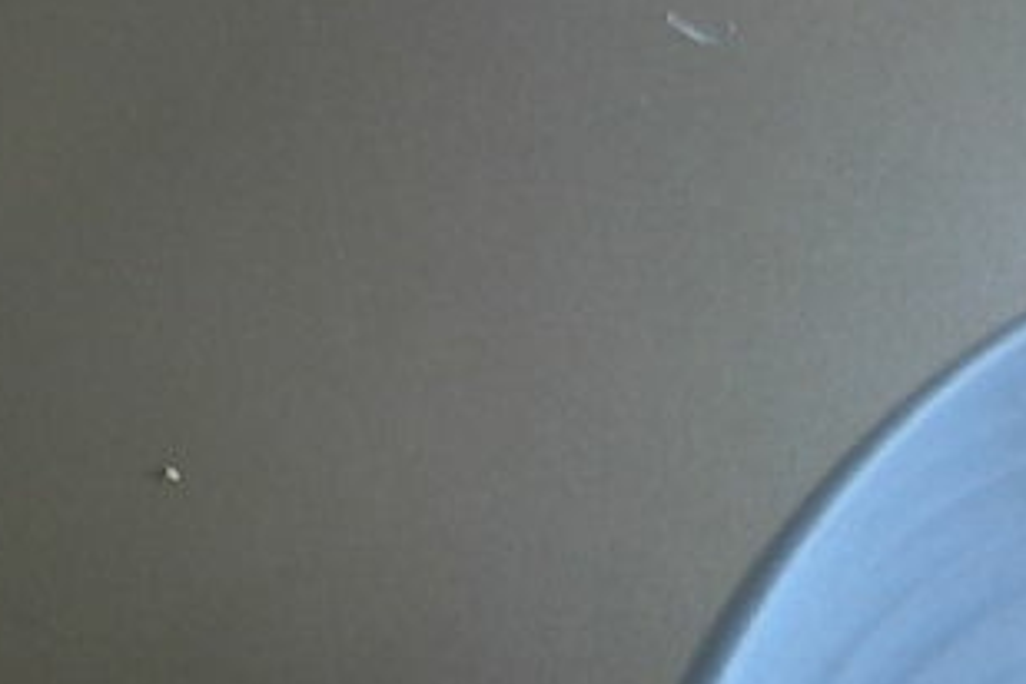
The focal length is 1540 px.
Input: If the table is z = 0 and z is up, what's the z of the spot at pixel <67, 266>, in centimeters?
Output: 0.0 cm
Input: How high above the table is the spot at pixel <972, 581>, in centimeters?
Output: 8.6 cm
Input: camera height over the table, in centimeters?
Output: 22.6 cm
